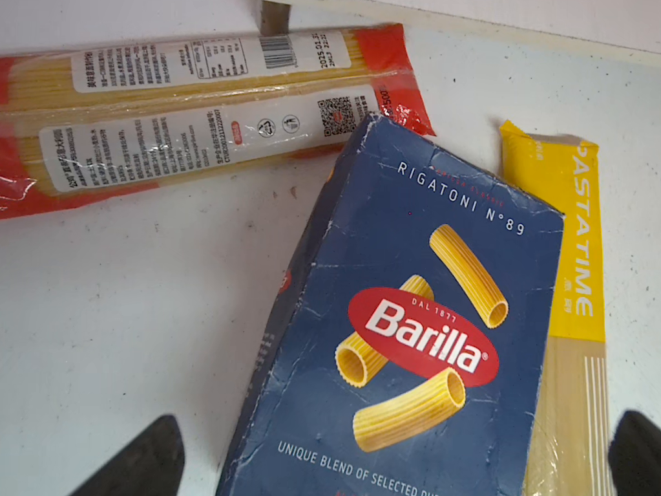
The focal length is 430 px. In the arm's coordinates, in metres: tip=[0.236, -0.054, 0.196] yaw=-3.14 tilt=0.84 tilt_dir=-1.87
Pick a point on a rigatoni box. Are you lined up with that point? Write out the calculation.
Rigatoni box: at (379, 451)
Going straight down, the gripper lands at: (310, 396)
Error right in the picture ≈ 0.033 m
Error up in the picture ≈ -0.023 m
Picture right, in the arm's axes = (cos(yaw), sin(yaw)) = (cos(-3.14), sin(-3.14)) = (-1.000, -0.002)
Picture up, in the arm's axes = (-sin(yaw), cos(yaw)) = (0.002, -1.000)
Move = error right × picture right + error up × picture up = 0.033 × (-1.000, -0.002) + (-0.023) × (0.002, -1.000) = (-0.033, 0.023) m
New position = tip + move = (0.236, -0.054) + (-0.033, 0.023) = (0.203, -0.031) m
Distance to move = √((-0.033)² + 0.023²) = 0.040 m
Lined up (within 0.02 m)? 0.040 ≥ 0.02, so no
